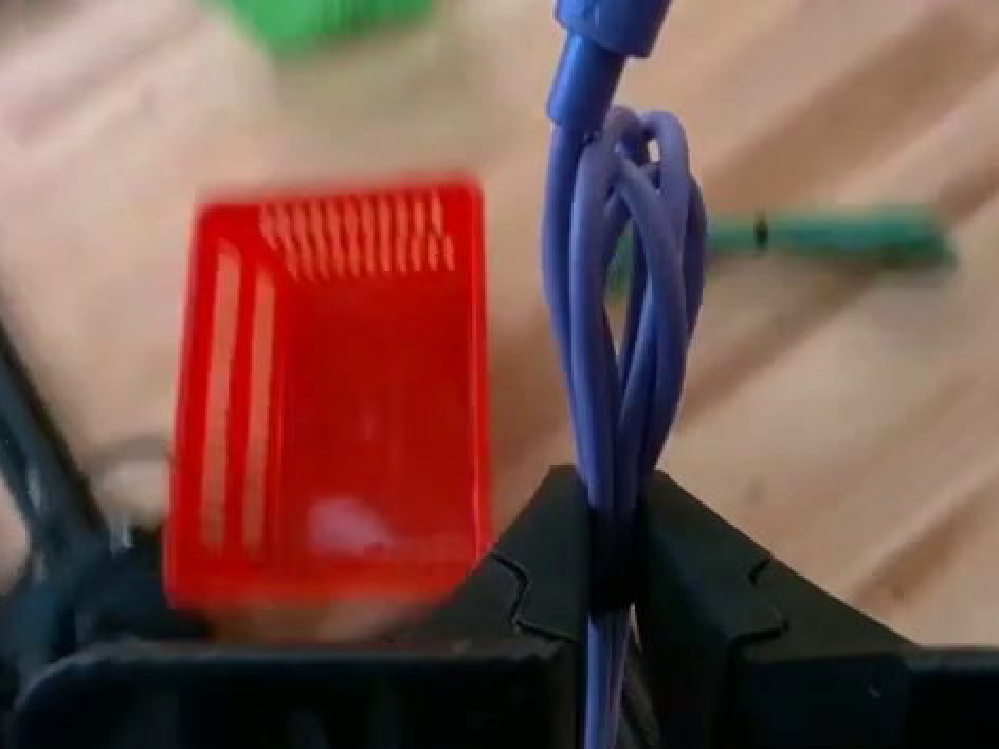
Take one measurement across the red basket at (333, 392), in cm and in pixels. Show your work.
Actual size ≈ 15.5 cm
Edges: (322, 192), (326, 603)
Size in pixels = √((326 - 322)² + (603 - 192)²) = 411 px
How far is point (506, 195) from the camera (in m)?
0.329
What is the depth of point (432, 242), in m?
0.289
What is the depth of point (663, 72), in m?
0.340
